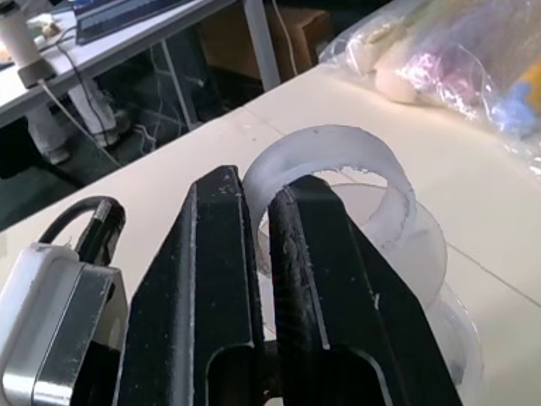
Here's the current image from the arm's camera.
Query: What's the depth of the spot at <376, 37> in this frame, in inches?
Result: Roughly 25.9 inches from the viewpoint.
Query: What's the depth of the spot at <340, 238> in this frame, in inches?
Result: Roughly 3.0 inches from the viewpoint.
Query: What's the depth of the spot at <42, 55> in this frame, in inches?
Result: Roughly 56.0 inches from the viewpoint.
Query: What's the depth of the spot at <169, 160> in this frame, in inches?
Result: Roughly 26.5 inches from the viewpoint.
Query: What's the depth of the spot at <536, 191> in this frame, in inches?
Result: Roughly 18.3 inches from the viewpoint.
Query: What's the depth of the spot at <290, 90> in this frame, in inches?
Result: Roughly 28.6 inches from the viewpoint.
